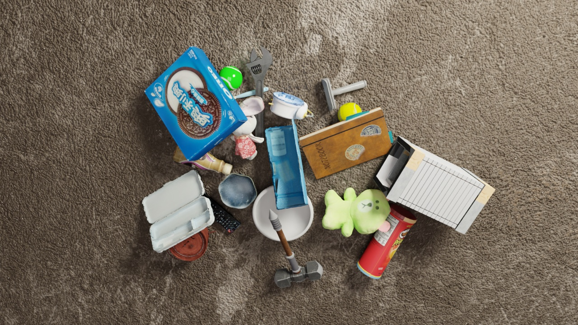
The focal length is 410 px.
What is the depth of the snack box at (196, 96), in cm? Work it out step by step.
Edges: (170, 66), (221, 142)
Physical span across the line of sight ≈ 24.3 cm
Span in pixels = √((221 − 170)² + (142 − 66)²) = 92 px
Distance = focal length × physical span ÷ span in pixels = 410 × 24.3 ÷ 92 = 108.3 cm
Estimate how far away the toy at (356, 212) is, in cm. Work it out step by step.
Edges: (324, 212), (390, 212)
Physical span across the line of sight ≈ 18.8 cm
Span in pixels = 390 − 324 = 66 px
Distance = focal length × physical span ÷ span in pixels = 410 × 18.8 ÷ 66 = 116.8 cm
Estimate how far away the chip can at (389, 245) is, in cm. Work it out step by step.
Edges: (405, 208), (367, 276)
Physical span across the line of sight ≈ 23.0 cm
Span in pixels = √((405 − 367)² + (276 − 208)²) = 78 px
Distance = focal length × physical span ÷ span in pixels = 410 × 23.0 ÷ 78 = 120.9 cm
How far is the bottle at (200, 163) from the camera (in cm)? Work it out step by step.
Edges: (173, 153), (232, 168)
Physical span across the line of sight ≈ 17.3 cm
Span in pixels = √((232 − 173)² + (168 − 153)²) = 61 px
Distance = focal length × physical span ÷ span in pixels = 410 × 17.3 ÷ 61 = 116.3 cm
